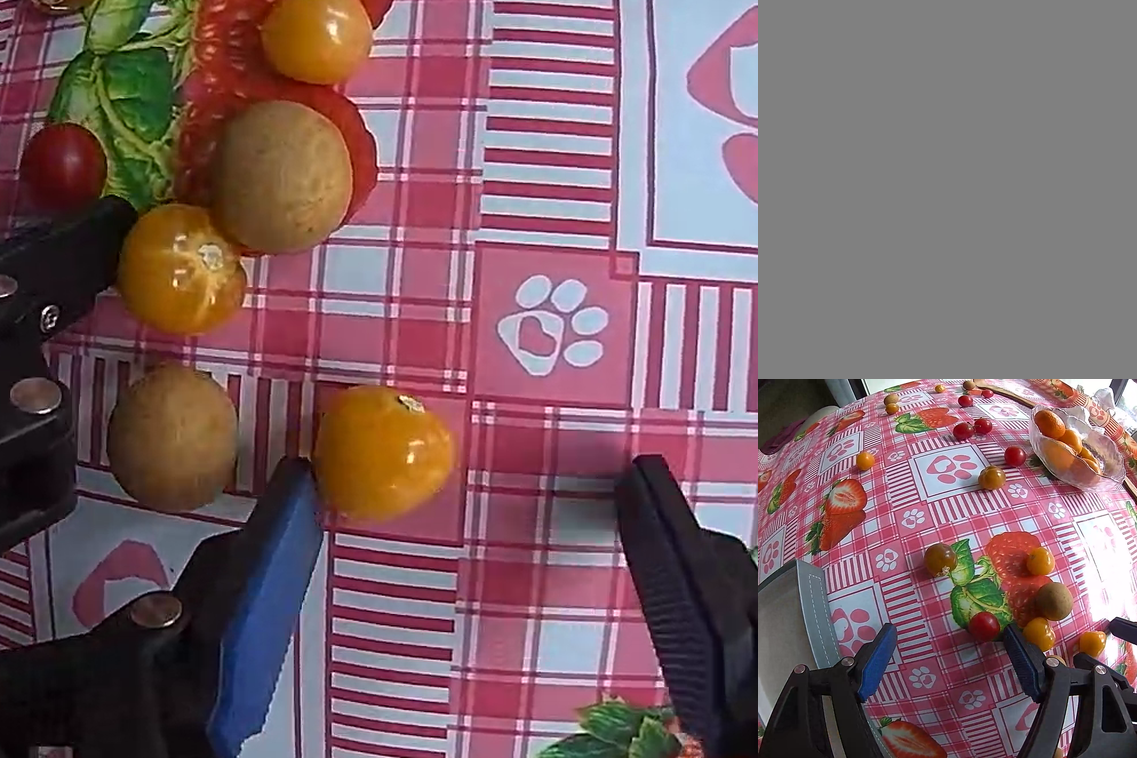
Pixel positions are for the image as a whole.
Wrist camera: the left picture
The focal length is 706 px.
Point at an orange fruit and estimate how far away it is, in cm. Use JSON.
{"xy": [383, 451], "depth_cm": 11.3}
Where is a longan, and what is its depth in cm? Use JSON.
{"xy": [171, 438], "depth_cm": 11.2}
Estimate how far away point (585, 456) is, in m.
0.127
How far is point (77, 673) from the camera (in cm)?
6.2
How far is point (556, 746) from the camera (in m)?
0.122
